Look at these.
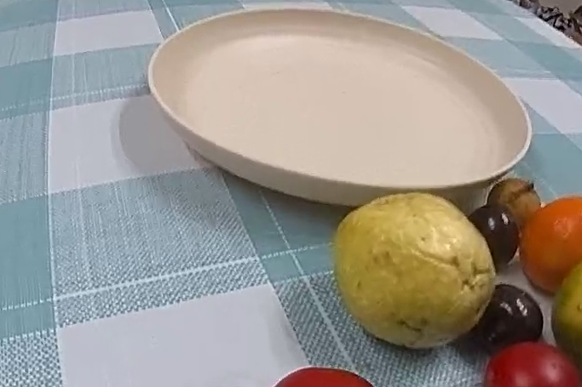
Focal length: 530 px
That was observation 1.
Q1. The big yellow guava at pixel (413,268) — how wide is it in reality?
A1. About 55 mm across.

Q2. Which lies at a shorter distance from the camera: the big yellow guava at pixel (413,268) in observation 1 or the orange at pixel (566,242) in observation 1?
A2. The big yellow guava, I think.

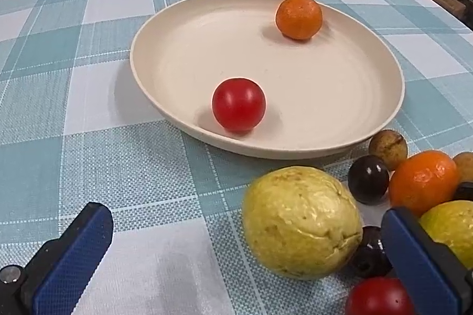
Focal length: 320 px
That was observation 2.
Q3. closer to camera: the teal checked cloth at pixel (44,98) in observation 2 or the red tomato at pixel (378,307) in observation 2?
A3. The red tomato is closer.

